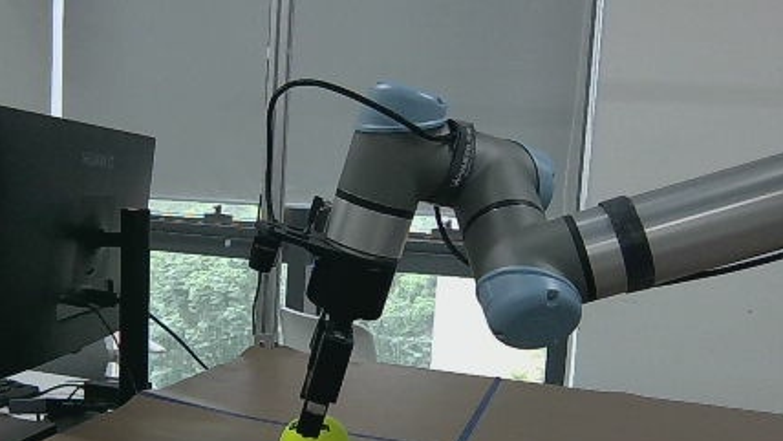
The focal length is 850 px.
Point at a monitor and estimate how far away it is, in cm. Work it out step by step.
Position in the image: (64, 183)
Edges: (54, 359), (78, 123)
Size in pixels = sqrt((78 - 54)^2 + (359 - 123)^2) = 237 px
Real size ≈ 31.4 cm
Depth = focal length * real size / size in pixels = 850 * 31.4 / 237 = 112.6 cm
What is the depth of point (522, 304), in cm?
67.2
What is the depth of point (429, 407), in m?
1.109
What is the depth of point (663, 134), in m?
2.287
